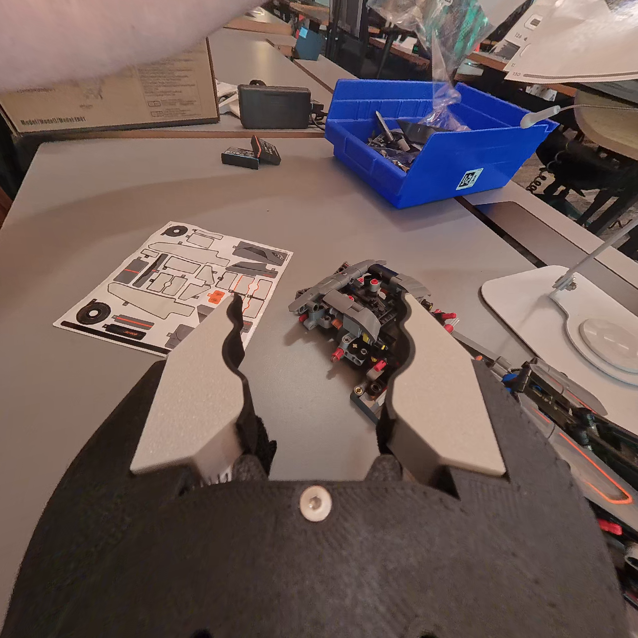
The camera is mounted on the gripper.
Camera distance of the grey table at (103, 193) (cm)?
32.9 centimetres or so.

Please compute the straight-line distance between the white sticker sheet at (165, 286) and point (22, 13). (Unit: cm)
19.7 centimetres or so.

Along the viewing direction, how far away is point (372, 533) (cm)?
The camera is 4.6 centimetres from point (372, 533).

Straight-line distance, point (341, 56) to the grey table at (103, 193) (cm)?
Close to 265.7 centimetres.

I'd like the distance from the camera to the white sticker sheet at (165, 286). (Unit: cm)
Looks like 25.4 centimetres.

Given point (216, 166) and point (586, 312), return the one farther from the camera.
I'd go with point (216, 166).

